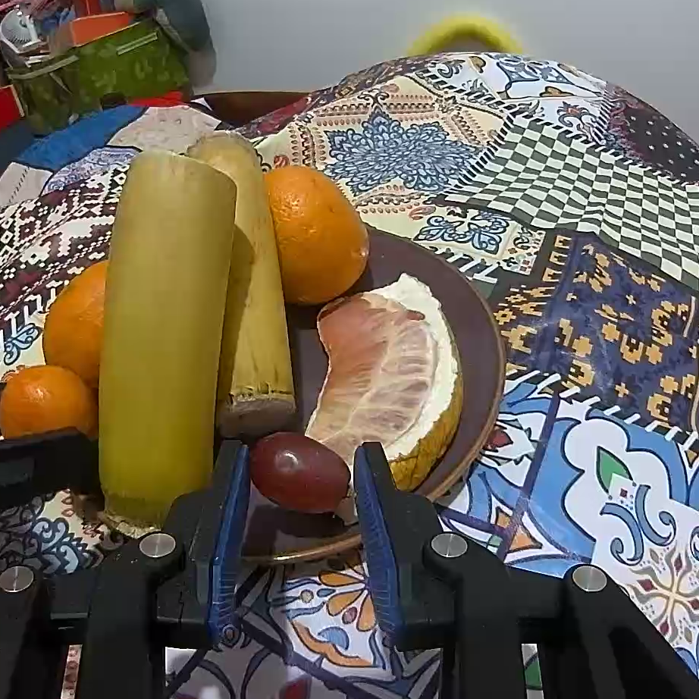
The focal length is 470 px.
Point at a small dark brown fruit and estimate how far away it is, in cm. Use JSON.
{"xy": [303, 476], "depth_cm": 11.3}
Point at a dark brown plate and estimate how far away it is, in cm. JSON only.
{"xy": [278, 534], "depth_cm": 13.3}
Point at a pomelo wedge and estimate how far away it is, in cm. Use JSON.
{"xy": [392, 387], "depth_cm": 15.4}
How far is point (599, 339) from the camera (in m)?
0.175
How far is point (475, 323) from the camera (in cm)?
18.7
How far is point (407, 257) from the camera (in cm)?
22.9
